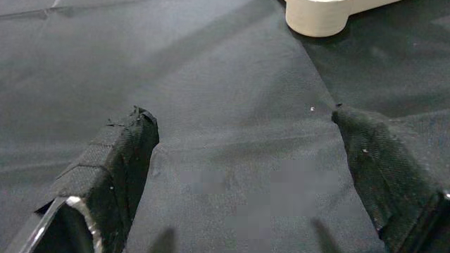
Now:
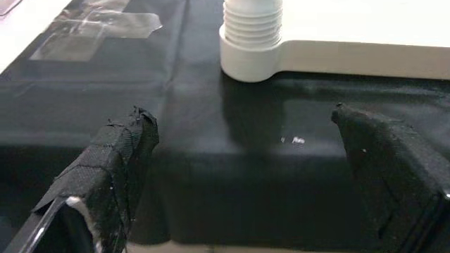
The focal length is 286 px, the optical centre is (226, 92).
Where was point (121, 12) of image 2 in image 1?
out of view
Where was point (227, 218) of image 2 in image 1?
out of view
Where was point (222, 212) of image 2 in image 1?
out of view
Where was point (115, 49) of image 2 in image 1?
out of view
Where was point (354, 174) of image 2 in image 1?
on the gripper
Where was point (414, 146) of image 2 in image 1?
on the gripper
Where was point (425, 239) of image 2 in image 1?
on the gripper
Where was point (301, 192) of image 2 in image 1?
out of view
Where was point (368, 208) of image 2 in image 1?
on the gripper
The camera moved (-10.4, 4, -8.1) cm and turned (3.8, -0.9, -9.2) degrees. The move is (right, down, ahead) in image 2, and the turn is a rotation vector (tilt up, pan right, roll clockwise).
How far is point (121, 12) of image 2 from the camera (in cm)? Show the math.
In image 1: out of view, so can't triangulate
Depth by eye ~ 35.2 cm
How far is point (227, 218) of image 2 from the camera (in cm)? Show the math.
In image 1: out of view, so can't triangulate
Depth by eye ~ 21.2 cm
